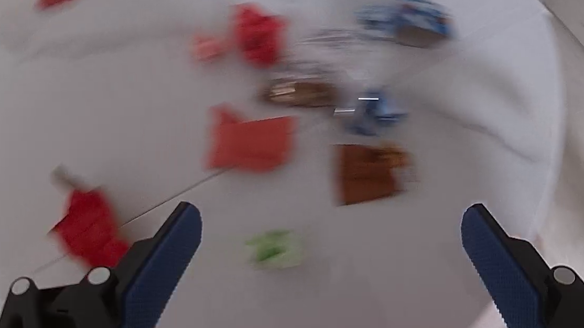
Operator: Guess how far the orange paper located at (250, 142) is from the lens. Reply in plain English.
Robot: Along the camera's viewing axis, the orange paper located at (250, 142) is 0.260 meters out.
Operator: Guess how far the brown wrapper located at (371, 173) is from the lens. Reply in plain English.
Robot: Along the camera's viewing axis, the brown wrapper located at (371, 173) is 0.266 meters out.
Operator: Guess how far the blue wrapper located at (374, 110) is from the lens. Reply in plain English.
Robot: Along the camera's viewing axis, the blue wrapper located at (374, 110) is 0.275 meters out.
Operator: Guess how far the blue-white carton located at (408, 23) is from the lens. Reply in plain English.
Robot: Along the camera's viewing axis, the blue-white carton located at (408, 23) is 0.319 meters out.
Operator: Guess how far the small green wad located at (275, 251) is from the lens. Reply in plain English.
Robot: Along the camera's viewing axis, the small green wad located at (275, 251) is 0.221 meters out.
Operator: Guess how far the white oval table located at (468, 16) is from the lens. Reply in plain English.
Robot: Along the camera's viewing axis, the white oval table located at (468, 16) is 0.384 meters out.
